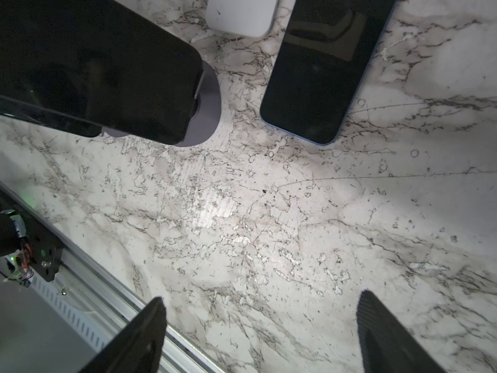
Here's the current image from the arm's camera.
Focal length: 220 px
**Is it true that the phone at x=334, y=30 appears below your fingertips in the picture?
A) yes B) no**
B

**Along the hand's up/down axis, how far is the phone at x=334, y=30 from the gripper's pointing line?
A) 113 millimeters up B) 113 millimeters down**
A

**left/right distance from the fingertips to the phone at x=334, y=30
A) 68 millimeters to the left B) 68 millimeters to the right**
B

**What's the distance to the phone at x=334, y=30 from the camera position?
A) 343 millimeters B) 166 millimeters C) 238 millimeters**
B

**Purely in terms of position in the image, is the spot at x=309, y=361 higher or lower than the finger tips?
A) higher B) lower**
B

